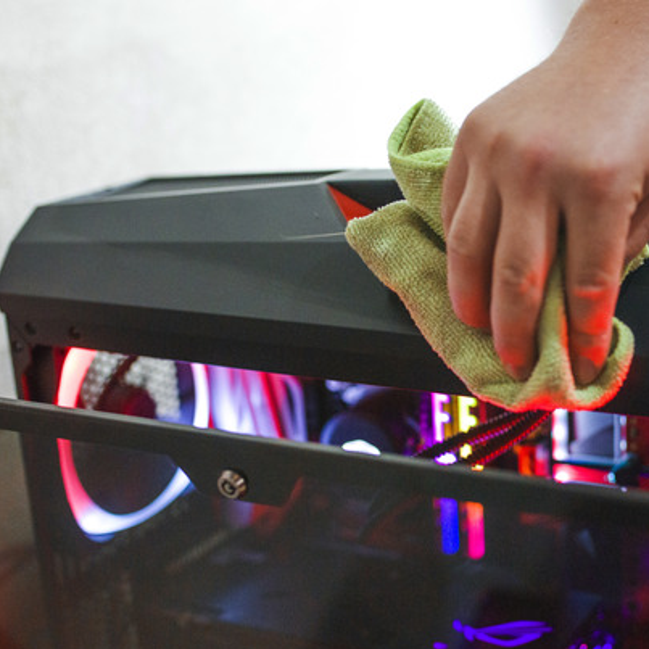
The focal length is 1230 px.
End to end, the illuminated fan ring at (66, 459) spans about 11.5 cm.
